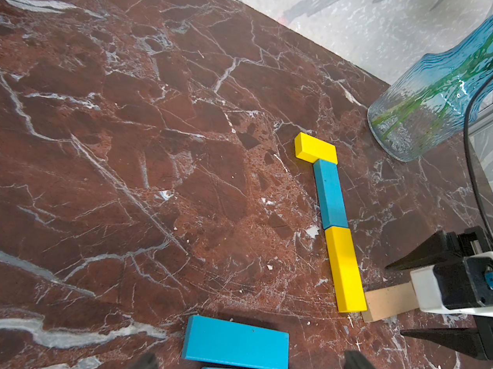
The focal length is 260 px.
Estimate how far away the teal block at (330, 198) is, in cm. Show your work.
Actual size ≈ 8.7 cm
Edge pixels: (324, 160), (335, 226)
Size in pixels = sqrt((335 - 324)^2 + (226 - 160)^2) = 67 px
Depth = focal length * actual size / size in pixels = 260 * 8.7 / 67 = 33.8 cm
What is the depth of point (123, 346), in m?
0.191
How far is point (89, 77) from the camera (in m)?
0.259
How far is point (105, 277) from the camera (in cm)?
20.2
